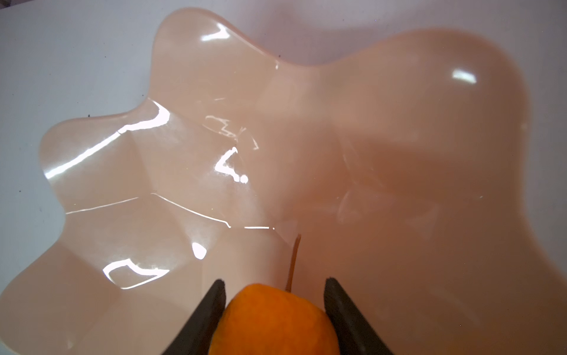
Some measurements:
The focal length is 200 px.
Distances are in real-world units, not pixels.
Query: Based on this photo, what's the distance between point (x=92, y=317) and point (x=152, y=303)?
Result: About 1.5 inches.
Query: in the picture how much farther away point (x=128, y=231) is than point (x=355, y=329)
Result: About 2.8 inches.
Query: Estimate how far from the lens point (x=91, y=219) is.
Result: About 5.0 inches.
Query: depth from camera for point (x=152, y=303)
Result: About 5.5 inches.
